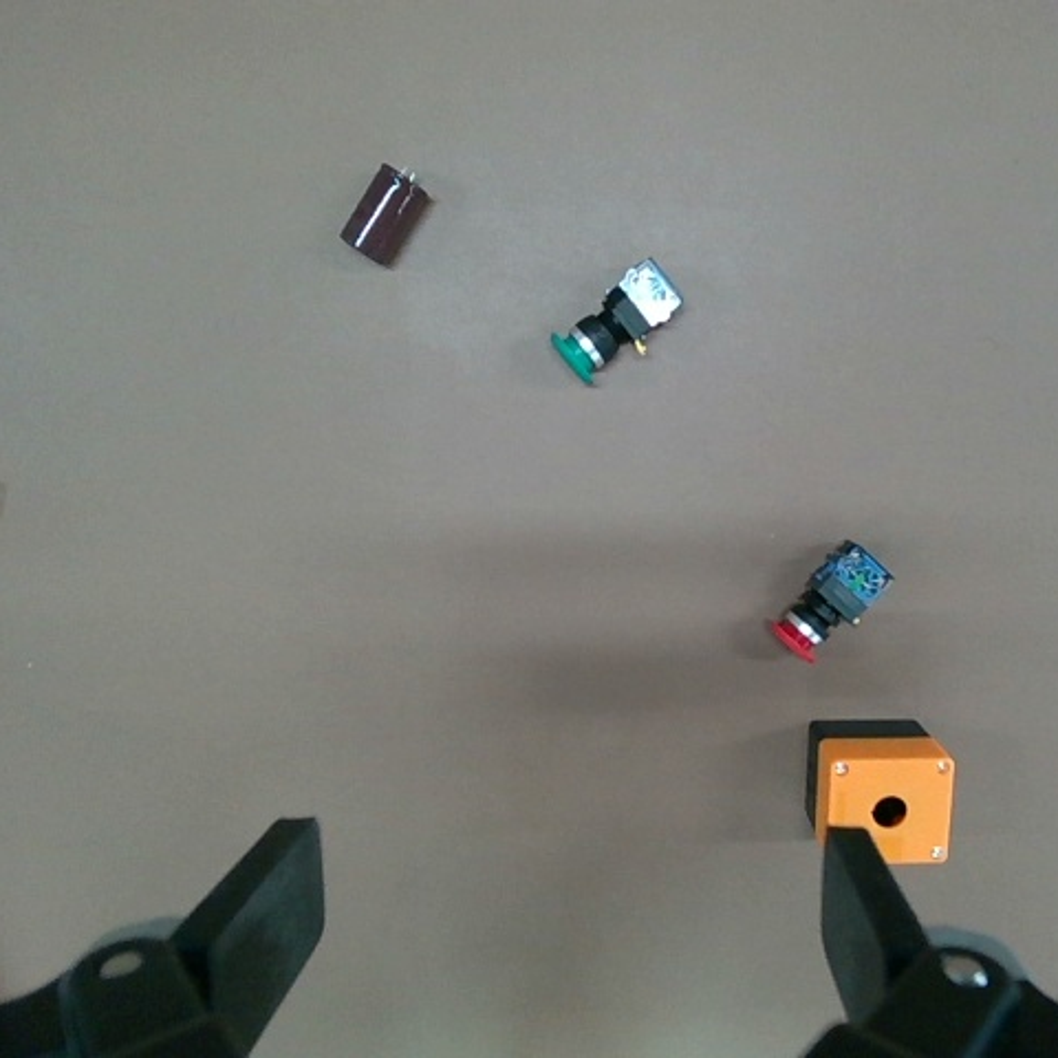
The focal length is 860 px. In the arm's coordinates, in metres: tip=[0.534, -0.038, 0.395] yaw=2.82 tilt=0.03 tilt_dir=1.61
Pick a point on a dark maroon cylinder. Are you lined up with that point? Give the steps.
Dark maroon cylinder: at (393, 203)
Spot straight below the gripper: (606, 535)
Gap right in the image ≈ -0.121 m
Gap up in the image ≈ 0.201 m
Image right, in the arm's axes = (cos(yaw), sin(yaw)) = (cos(2.82), sin(2.82)) = (-0.949, 0.316)
Image up, in the arm's axes = (-sin(yaw), cos(yaw)) = (-0.316, -0.949)
Move = gap right × image right + gap up × image up = -0.121 × (-0.949, 0.316) + 0.201 × (-0.316, -0.949) = (0.051, -0.229) m
Goal = tip + move = (0.534, -0.038) + (0.051, -0.229) = (0.585, -0.267) m
Length of the move = √(0.051² + (-0.229)²) = 0.235 m
Lined up (within 0.02 m)? 0.235 ≥ 0.02, so no
